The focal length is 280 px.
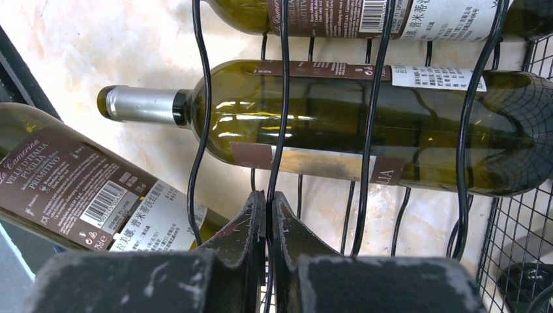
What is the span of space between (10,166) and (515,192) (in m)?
0.292

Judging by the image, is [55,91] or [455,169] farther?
[55,91]

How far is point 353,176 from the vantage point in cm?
17.3

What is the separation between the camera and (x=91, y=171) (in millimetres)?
181

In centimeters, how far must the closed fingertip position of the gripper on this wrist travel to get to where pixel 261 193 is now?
1.4

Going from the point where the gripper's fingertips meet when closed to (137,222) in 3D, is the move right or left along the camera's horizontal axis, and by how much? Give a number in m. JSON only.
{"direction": "left", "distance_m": 0.086}

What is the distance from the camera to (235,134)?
0.569ft

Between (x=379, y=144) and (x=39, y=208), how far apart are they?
20.3 centimetres

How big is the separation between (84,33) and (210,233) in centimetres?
24.8

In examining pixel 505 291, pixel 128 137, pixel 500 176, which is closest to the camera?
pixel 500 176

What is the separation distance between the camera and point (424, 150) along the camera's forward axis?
153mm

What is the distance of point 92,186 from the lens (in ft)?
0.580

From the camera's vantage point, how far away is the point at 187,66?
262 mm

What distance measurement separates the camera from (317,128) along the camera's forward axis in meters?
0.162

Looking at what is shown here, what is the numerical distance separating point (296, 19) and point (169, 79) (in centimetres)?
15.4

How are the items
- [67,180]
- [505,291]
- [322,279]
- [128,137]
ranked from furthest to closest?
[128,137]
[505,291]
[67,180]
[322,279]

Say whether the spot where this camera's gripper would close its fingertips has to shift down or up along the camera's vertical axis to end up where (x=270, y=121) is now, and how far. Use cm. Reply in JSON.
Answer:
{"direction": "up", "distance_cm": 4.2}

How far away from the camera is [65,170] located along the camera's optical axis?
0.571ft

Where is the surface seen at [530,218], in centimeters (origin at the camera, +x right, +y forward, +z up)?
(18.4, 20.2, -4.4)

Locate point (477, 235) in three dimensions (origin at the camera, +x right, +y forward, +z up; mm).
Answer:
(158, 221, -61)

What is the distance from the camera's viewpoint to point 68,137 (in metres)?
0.187

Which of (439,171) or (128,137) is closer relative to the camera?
(439,171)

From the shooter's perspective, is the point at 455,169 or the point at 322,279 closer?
the point at 322,279

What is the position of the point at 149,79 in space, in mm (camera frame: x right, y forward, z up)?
(-124, 274, 77)

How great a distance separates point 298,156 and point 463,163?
0.284ft

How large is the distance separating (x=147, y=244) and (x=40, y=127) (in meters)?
0.105

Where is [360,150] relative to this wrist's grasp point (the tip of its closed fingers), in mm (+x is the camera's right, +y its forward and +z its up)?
(52, 11, 25)
